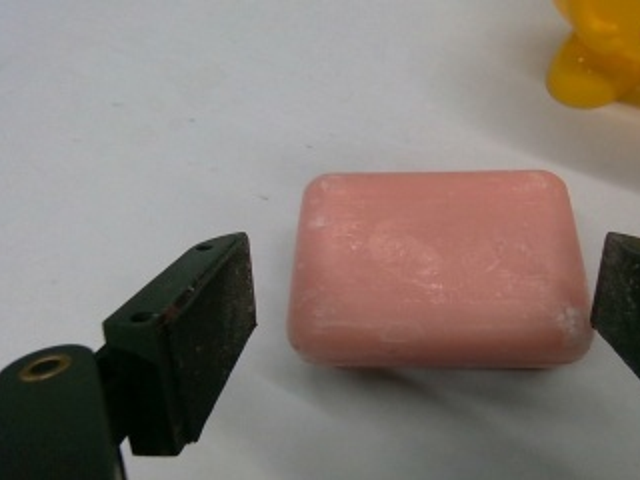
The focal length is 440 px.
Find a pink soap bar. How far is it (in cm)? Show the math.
Location: (439, 285)
Endpoints: (295, 270), (583, 270)
Apparent size = 583 - 295 = 288 px
Physical size ~ 7.5 cm
Depth = focal length * physical size / apparent size = 440 * 7.5 / 288 = 11.5 cm
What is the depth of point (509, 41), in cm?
19.1
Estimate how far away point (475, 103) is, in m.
0.175
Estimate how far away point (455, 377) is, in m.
0.126
